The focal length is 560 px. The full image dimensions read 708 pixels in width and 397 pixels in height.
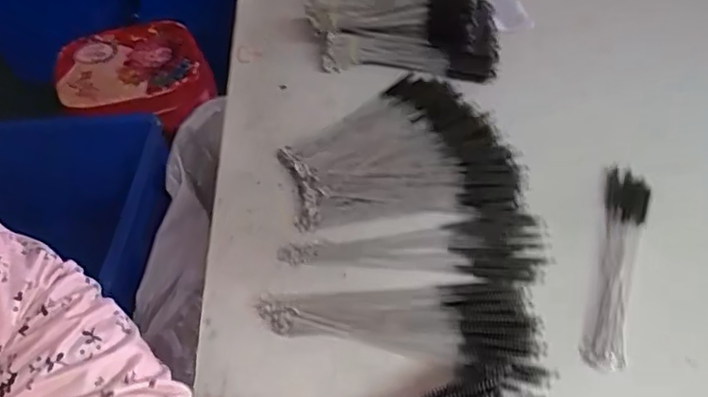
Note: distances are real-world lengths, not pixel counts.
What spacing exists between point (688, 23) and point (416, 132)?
2.080ft

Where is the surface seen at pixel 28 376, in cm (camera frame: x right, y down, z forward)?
(-15.8, 8.6, 27.2)

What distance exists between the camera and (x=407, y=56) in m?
0.649

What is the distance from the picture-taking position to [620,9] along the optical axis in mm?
892

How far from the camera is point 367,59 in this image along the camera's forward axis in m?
0.672

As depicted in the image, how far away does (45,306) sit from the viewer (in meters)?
0.289

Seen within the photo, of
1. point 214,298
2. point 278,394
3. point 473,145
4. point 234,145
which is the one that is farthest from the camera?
point 234,145

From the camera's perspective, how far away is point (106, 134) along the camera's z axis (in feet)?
3.060

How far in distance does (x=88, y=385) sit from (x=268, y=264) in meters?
0.223

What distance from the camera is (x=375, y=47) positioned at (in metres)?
0.665

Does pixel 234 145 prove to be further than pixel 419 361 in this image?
Yes

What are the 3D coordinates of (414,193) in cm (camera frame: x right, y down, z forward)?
(5.5, -0.5, 51.3)

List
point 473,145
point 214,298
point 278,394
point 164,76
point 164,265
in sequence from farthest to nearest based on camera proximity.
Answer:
point 164,76
point 164,265
point 473,145
point 214,298
point 278,394

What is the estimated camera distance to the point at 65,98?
1.045 metres

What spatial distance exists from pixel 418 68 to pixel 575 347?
0.367m

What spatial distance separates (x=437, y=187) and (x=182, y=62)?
770 millimetres

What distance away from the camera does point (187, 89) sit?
1009mm

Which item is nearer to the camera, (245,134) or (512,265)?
(512,265)

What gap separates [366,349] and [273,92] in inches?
14.11

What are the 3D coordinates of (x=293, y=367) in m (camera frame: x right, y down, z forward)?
(-0.045, 0.126, 0.420)

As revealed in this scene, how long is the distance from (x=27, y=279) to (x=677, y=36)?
992 mm

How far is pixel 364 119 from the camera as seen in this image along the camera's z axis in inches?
23.19

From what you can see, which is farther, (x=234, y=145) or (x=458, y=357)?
(x=234, y=145)
